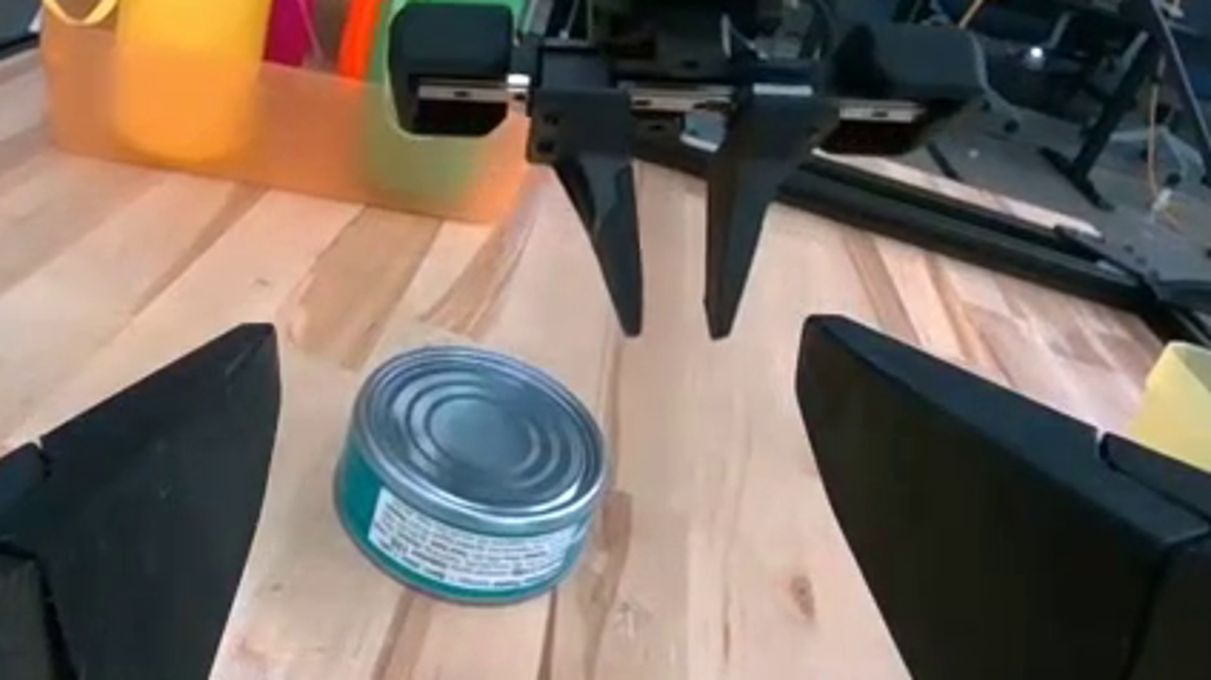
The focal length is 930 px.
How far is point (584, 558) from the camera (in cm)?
30.6
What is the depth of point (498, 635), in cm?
27.0
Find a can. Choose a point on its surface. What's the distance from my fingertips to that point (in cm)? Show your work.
Where the fingertips would meet: at (561, 371), depth: about 10.9 cm
Can: at (472, 447), depth: about 29.4 cm
Forward = object depth - fingertip depth = 29.4 - 10.9 = 18.5 cm
Right of the fingertips: about -1.0 cm
Down from the fingertips: about 5.5 cm
Distance = sqrt(forward^2 + right^2 + down^2) = sqrt(18.5^2 + (-1.0)^2 + 5.5^2) = 19.3 cm
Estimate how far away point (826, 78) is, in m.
0.299
